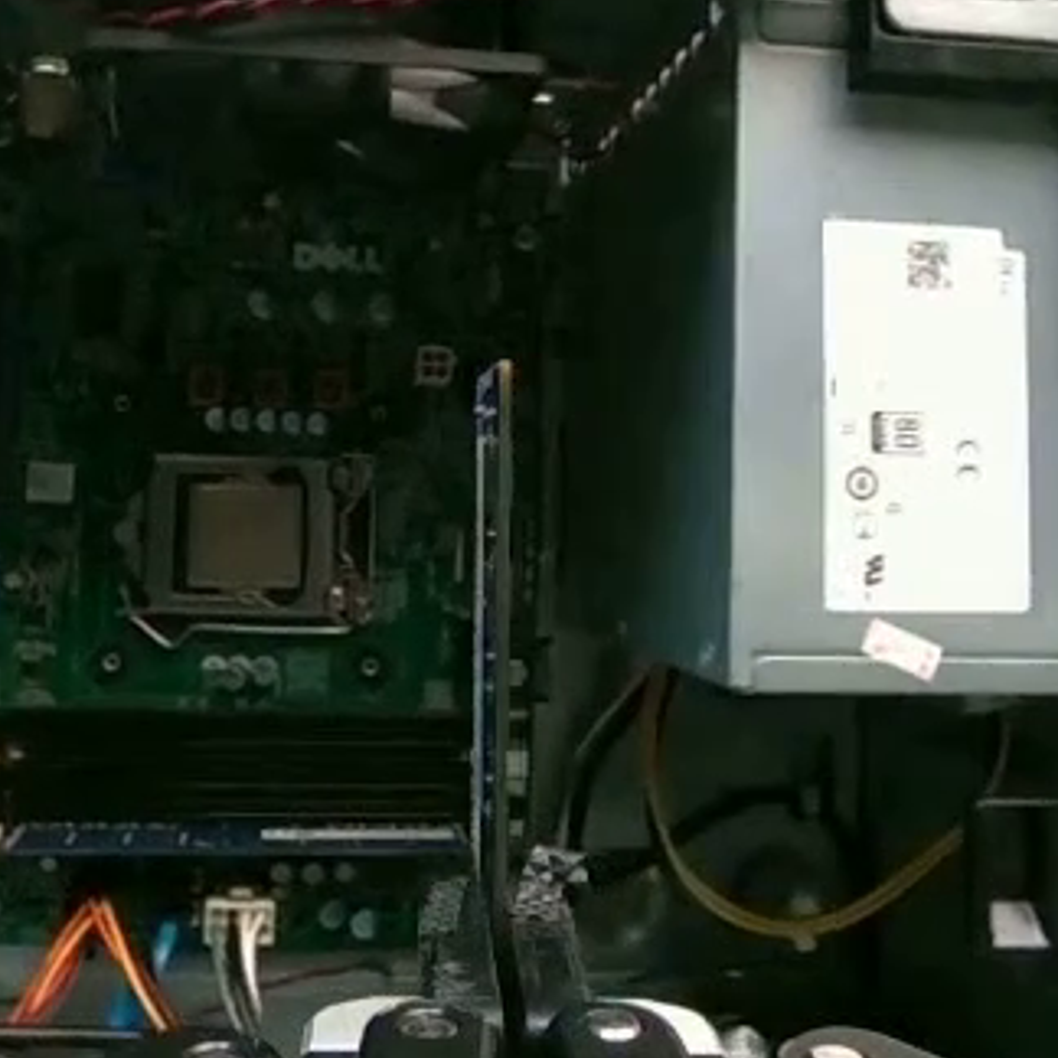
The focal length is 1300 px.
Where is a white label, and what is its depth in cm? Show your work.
Position in the image: (929, 527)
Opposite edges: (927, 226), (927, 612)
Size in pixels = 612 − 226 = 386 px
Real size ≈ 7.8 cm
Depth = focal length × real size / size in pixels = 1300 × 7.8 / 386 = 26.3 cm
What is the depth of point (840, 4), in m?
0.260
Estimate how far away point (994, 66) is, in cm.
25.5
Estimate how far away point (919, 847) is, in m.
0.367
